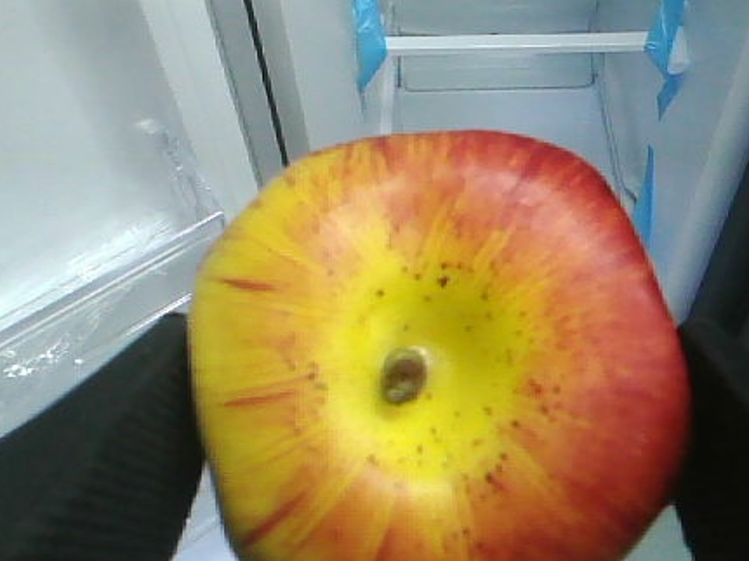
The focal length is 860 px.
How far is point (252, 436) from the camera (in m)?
0.095
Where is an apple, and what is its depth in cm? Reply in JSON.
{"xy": [440, 367], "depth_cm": 10.0}
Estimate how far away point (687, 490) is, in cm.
11.1
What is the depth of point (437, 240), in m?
0.104
